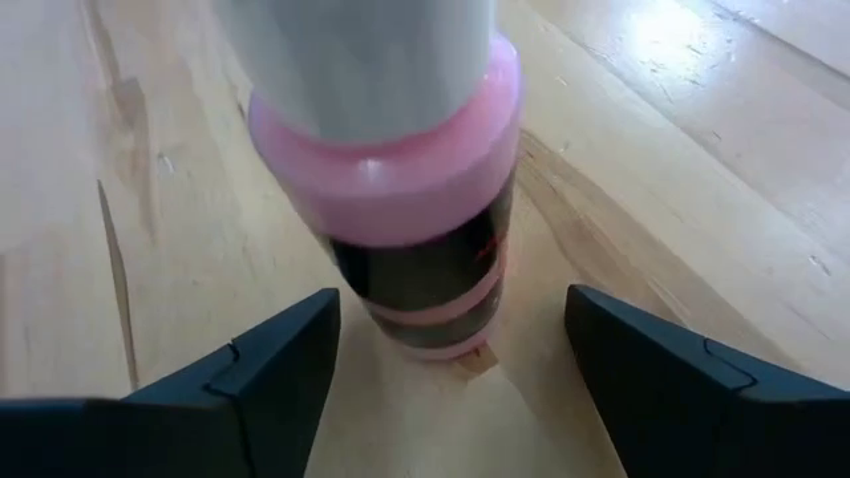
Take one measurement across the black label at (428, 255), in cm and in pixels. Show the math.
True span: about 2.5 cm
Endpoints: (350, 282), (506, 230)
Apparent span = sqrt((506 - 350)^2 + (282 - 230)^2) = 164 px
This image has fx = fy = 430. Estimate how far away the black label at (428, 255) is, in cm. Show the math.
Distance = focal length * true span / apparent span = 430 * 2.5 / 164 = 6.6 cm
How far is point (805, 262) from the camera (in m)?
0.095
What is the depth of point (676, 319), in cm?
9.2
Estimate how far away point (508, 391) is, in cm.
9.0
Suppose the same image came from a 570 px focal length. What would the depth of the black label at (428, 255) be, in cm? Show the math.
Distance = focal length * true span / apparent span = 570 * 2.5 / 164 = 8.7 cm
